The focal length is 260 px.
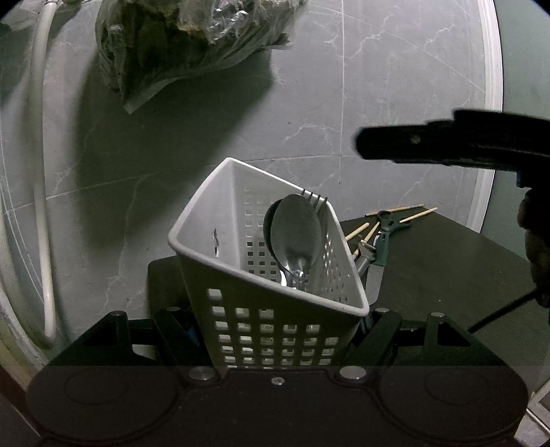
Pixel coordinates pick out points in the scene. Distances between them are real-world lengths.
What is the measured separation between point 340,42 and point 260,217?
0.394 meters

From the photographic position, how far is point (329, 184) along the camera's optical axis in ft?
1.567

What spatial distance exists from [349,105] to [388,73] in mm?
143

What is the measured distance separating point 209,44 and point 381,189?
477mm

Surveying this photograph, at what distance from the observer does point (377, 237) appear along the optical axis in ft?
1.469

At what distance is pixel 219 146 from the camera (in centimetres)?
36.1

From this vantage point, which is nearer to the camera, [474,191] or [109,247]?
[109,247]

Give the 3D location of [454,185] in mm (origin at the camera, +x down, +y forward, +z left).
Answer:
(-170, 708, -598)

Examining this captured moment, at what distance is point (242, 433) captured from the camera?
0.037 metres

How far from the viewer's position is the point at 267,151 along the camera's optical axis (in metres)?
0.398

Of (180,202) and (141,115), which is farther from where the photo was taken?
(180,202)

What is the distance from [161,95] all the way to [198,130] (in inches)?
3.05

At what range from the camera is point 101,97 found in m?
0.250

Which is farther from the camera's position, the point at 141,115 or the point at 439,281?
the point at 439,281

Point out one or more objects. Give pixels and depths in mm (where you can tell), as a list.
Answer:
- spoon (297, 234): 184 mm
- peeler (366, 253): 393 mm
- plastic bag (179, 45): 169 mm
- white hose (41, 172)
- fork (317, 200)
- white perforated basket (275, 309)

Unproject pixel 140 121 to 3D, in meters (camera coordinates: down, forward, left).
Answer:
(-0.158, 0.293, 0.189)

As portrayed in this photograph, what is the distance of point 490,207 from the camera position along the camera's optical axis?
0.803m

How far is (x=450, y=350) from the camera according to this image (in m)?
0.060
